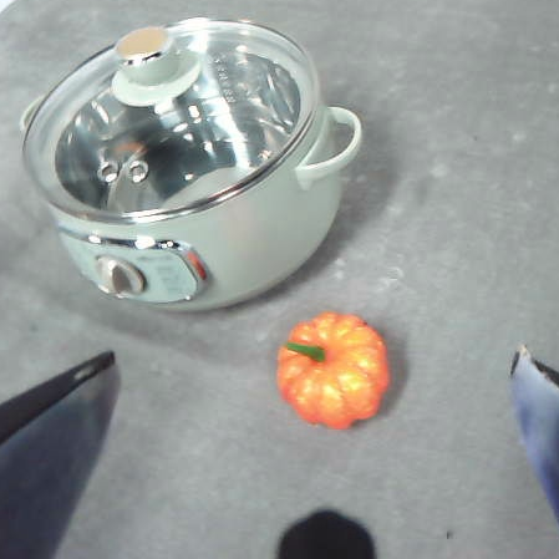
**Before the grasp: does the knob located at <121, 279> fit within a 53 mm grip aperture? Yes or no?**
yes

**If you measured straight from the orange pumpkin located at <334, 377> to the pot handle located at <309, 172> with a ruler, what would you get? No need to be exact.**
roughly 148 mm

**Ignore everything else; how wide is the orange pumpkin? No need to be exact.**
About 77 mm, judging by the image.

